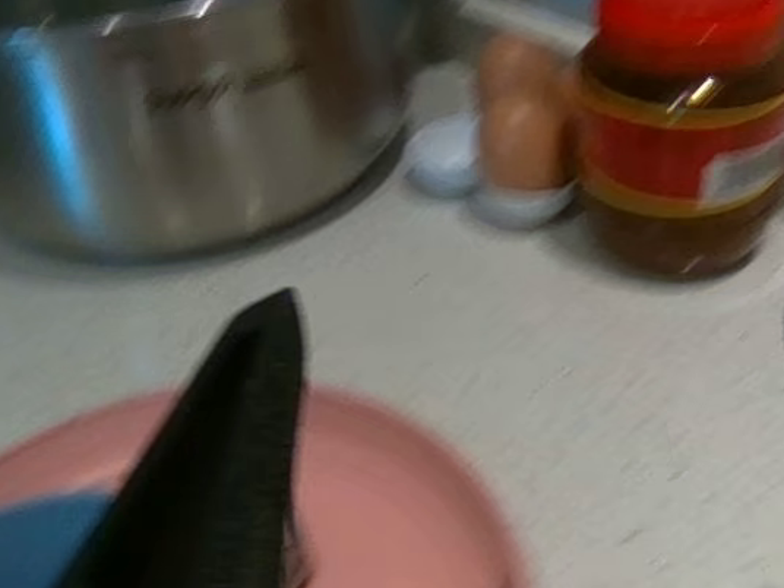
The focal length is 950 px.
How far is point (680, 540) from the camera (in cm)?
29.5
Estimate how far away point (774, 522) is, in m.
0.296
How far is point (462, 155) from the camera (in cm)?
44.4
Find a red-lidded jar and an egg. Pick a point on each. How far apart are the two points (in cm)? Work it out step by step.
Red-lidded jar: pixel (691, 91), depth ≈ 34.0 cm
Egg: pixel (521, 120), depth ≈ 40.7 cm
Offset across the image ≈ 5.8 cm
Depth offset = 40.7 - 34.0 = 6.7 cm
Total distance = sqrt(offset across the image^2 + depth offset^2) = sqrt(5.8^2 + 6.7^2) = 8.9 cm
